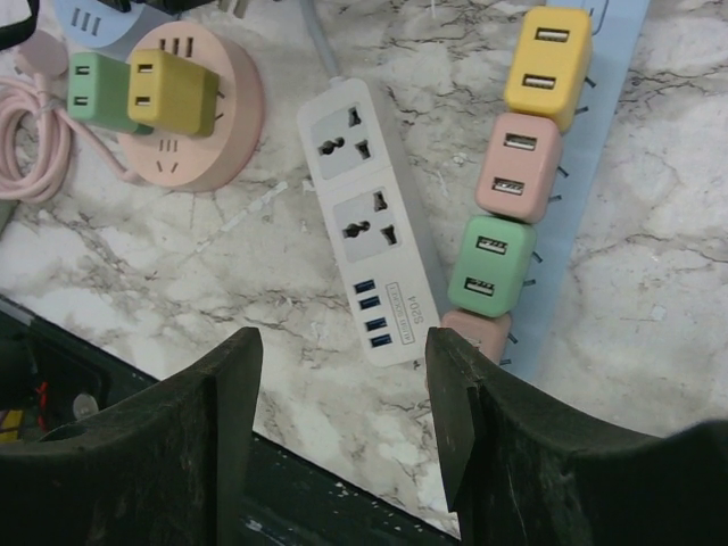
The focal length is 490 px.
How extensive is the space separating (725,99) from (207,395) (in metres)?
0.260

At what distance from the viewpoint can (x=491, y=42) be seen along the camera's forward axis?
26.9 cm

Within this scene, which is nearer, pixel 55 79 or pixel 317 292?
pixel 317 292

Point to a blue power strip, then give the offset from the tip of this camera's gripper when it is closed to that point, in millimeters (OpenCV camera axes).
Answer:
[578, 193], offset (106, -56, 80)

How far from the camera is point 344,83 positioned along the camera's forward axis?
10.76 inches

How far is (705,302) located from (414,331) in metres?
0.142

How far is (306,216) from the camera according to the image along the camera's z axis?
1.057 feet

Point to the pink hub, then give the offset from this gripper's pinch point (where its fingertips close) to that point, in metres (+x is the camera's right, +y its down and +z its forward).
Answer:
[223, 131], offset (-0.083, -0.108, 0.162)

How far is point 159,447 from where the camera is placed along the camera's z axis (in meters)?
0.072

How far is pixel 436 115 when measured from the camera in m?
0.284

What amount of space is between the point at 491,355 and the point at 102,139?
355 millimetres

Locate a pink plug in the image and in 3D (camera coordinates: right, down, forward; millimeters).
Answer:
[516, 166], at (61, -42, 196)

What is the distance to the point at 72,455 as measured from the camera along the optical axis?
0.054m

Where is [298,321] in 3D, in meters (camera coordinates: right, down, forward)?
(-0.043, 0.032, 0.329)

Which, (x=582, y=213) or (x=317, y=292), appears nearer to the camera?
(x=582, y=213)

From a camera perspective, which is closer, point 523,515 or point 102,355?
point 523,515

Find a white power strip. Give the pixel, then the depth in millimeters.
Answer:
(371,216), 270 millimeters

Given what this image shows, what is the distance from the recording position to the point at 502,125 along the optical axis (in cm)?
19.9

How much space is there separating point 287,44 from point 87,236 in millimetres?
233

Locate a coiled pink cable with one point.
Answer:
[1, 142]

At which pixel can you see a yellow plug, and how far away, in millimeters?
[172, 91], 280 millimeters

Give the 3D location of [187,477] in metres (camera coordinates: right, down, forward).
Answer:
(-0.030, 0.035, 0.083)

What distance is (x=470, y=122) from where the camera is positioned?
276 millimetres
